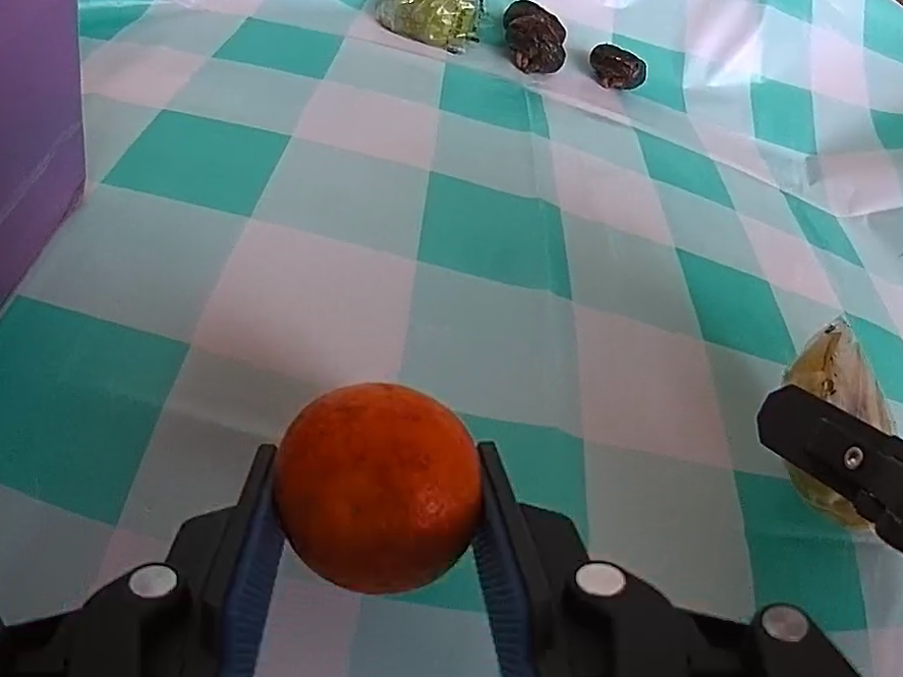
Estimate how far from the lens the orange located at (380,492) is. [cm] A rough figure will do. 9 centimeters
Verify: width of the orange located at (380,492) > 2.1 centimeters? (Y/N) Y
